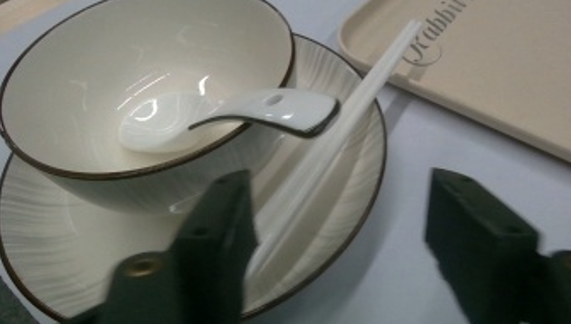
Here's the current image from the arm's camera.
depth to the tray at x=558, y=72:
225 millimetres
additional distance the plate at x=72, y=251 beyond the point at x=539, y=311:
109 millimetres
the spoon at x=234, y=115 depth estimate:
123 millimetres
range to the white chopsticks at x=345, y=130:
186 millimetres
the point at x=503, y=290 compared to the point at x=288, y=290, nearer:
the point at x=503, y=290
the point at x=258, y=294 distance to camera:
148 millimetres
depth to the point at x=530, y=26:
252 millimetres
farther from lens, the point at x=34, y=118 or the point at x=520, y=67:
the point at x=520, y=67
